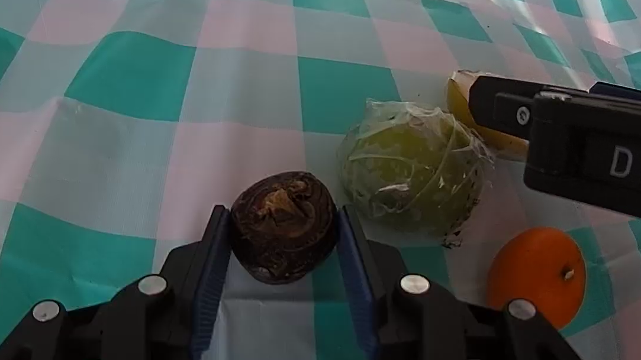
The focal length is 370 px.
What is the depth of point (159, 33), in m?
0.195
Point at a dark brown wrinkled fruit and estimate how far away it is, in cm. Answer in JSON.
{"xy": [284, 227], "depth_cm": 10.7}
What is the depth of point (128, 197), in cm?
12.9
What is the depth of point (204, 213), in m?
0.131
